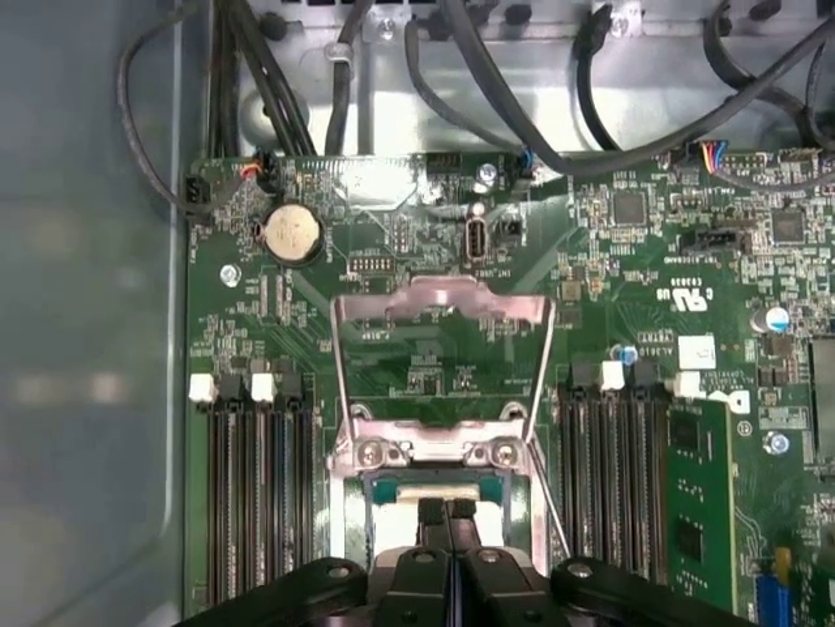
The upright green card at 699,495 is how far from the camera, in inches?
6.2 in
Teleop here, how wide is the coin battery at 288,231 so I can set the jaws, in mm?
24 mm
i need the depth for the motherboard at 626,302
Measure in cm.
18.6 cm
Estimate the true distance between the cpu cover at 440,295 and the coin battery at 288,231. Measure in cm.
5.8 cm
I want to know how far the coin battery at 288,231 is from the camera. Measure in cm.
18.4 cm
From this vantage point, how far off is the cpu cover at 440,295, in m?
0.184 m
